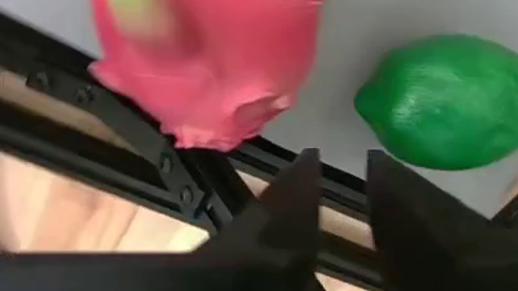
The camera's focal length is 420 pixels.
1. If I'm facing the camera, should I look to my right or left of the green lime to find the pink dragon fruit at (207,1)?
Right.
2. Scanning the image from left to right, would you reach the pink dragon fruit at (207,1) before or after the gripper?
Before.
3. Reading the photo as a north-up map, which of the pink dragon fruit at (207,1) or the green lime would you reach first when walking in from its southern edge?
The green lime.
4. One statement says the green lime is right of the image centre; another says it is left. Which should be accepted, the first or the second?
The first.
